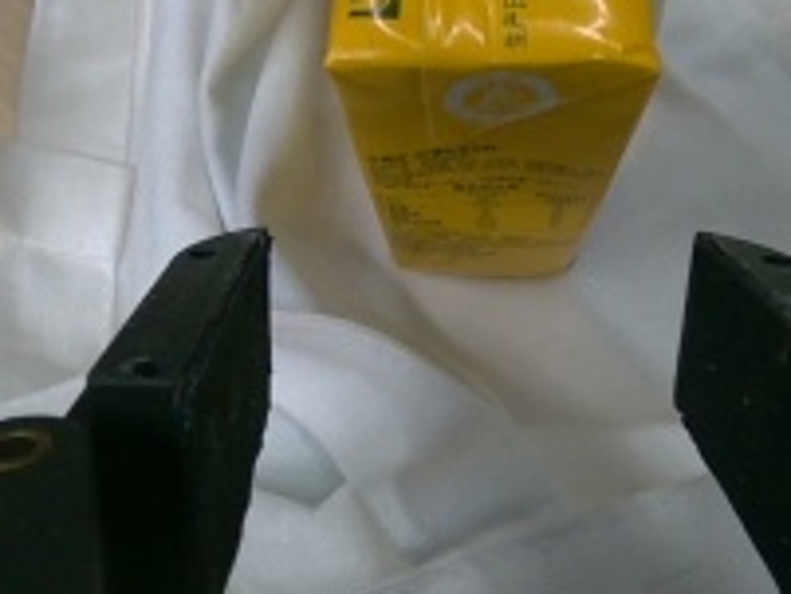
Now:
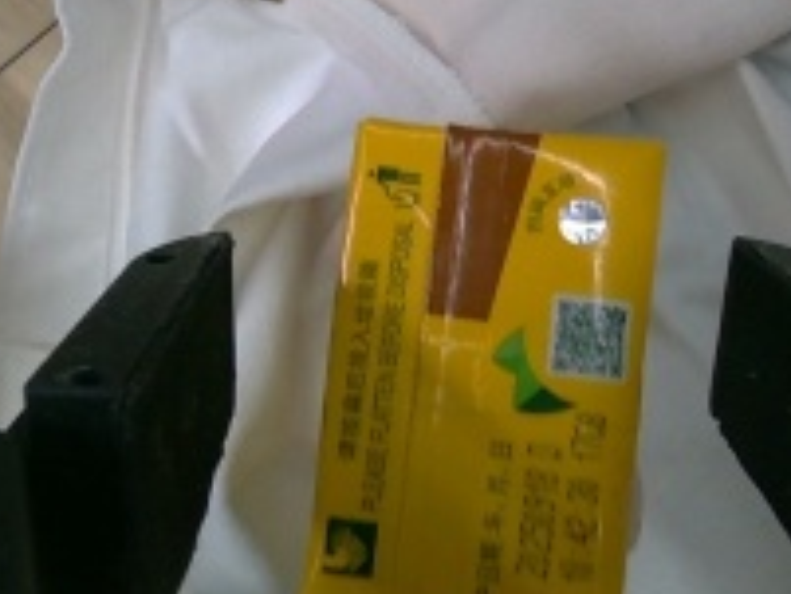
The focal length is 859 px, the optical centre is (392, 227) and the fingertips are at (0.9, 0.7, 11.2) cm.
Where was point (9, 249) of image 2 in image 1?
[37, 48]
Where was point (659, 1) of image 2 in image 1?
out of view
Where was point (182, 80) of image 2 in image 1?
out of view
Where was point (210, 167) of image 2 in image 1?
out of view
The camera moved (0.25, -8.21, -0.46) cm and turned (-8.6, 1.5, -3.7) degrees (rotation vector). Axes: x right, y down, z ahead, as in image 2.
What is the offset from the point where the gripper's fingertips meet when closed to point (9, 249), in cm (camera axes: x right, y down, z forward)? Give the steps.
Match in image 1: (37, 48)
Lens distortion: small
Without the rotation = (37, 48) rotated by (8.6, -1.5, 3.7) degrees = (10, -120)
Disparity in y = -120 − 249 = -369 px
Pixels from centre = -120 − 227 = -347 px
Depth = (focal length × move down − pixels from centre × move ahead) ÷ disparity = (859 × (-8.21) − (-347) × (-0.46)) ÷ (-369) = (-7052.39 − 159.62) ÷ (-369) = -7212.01 ÷ (-369) = 19.5 cm
Right of the camera = (x − centre x) × depth ÷ focal length = (9 − 392) × 19.5 ÷ 859 = -8.7 cm
Down from the camera = (y − centre y) × depth ÷ focal length = (249 − 227) × 19.5 ÷ 859 = 0.5 cm
Offset = (right, down, depth) − fingertips = (-8.7, 0.5, 19.5) − (0.9, 0.7, 11.2) = (-9.6, -0.2, 8.3) cm
Would the fingertips close on that exact spot? no
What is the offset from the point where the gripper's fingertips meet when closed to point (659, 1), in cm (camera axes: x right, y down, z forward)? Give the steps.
Match in image 1: out of view, so can't triangulate
Depth by eye ≈ 17.7 cm
Right of the camera = (x − centre x) × depth ÷ focal length = (659 − 392) × 17.7 ÷ 859 = 5.5 cm
Down from the camera = (y − centre y) × depth ÷ focal length = (1 − 227) × 17.7 ÷ 859 = -4.7 cm
Offset = (right, down, depth) − fingertips = (5.5, -4.7, 17.7) − (0.9, 0.7, 11.2) = (4.6, -5.4, 6.5) cm
Would the fingertips close on that exact spot? no
